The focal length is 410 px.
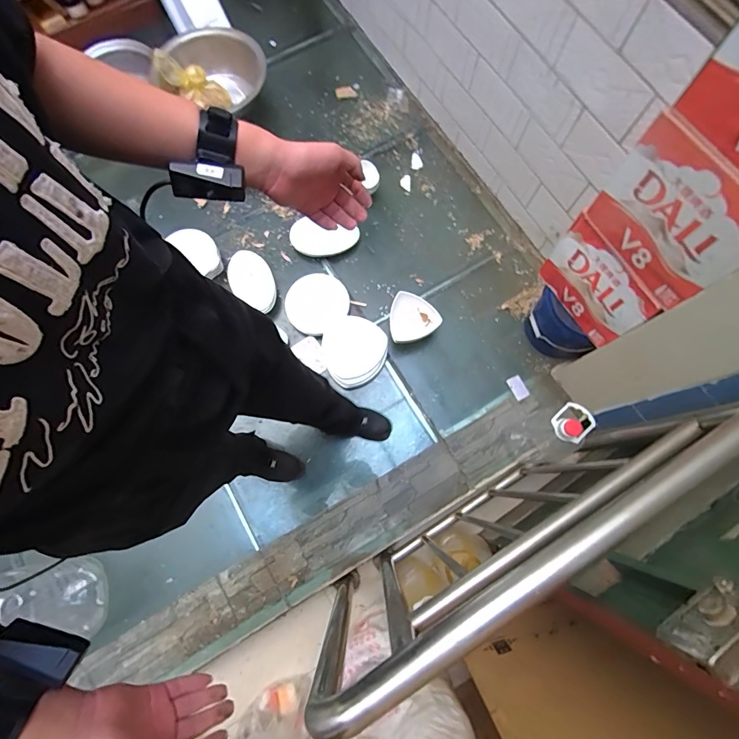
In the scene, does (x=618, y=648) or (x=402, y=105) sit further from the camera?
(x=402, y=105)

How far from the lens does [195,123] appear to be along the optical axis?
1.289ft

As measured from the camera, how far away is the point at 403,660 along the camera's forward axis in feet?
1.800

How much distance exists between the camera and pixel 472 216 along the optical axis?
5.307 ft

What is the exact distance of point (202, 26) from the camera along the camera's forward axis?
68.68 inches

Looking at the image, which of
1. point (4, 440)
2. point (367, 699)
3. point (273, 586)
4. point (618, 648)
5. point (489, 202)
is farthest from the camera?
point (489, 202)

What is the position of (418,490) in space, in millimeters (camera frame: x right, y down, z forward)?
(164, 406, 1359)

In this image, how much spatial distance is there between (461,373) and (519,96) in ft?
2.954

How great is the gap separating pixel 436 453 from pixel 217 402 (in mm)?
1020

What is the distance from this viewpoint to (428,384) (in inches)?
57.68

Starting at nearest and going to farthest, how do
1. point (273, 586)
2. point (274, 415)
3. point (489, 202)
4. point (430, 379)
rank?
point (274, 415), point (273, 586), point (430, 379), point (489, 202)

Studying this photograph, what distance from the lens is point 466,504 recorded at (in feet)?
4.395

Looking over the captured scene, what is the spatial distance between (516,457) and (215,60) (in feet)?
6.684

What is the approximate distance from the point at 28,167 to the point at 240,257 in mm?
1417

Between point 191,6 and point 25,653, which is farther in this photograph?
point 191,6

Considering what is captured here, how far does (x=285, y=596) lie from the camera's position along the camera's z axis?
126.6cm

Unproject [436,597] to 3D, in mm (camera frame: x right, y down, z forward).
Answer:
(119, 403, 717)

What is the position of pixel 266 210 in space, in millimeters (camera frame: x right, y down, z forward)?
(-418, -642, 1640)

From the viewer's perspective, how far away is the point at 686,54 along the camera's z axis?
81.9 cm

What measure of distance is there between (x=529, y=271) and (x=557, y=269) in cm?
38.5

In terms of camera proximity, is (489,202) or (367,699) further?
(489,202)

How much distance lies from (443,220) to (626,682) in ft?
5.072

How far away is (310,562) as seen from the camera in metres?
1.295
